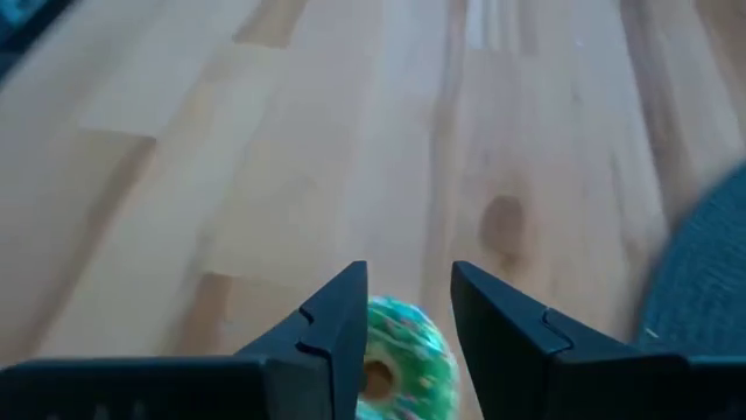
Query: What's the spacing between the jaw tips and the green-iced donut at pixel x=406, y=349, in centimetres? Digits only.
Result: 2.2
